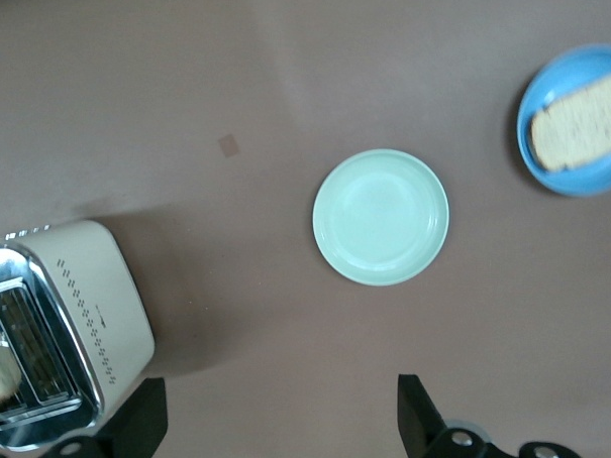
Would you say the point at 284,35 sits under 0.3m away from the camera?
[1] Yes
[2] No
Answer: 2
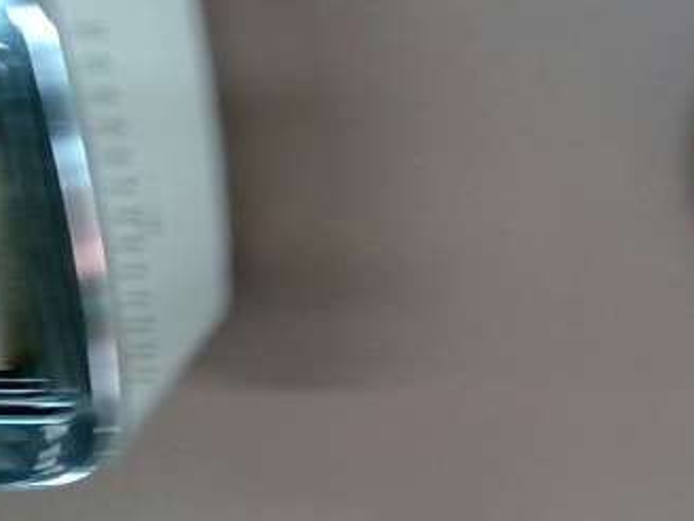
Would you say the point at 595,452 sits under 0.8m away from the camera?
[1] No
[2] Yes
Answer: 2
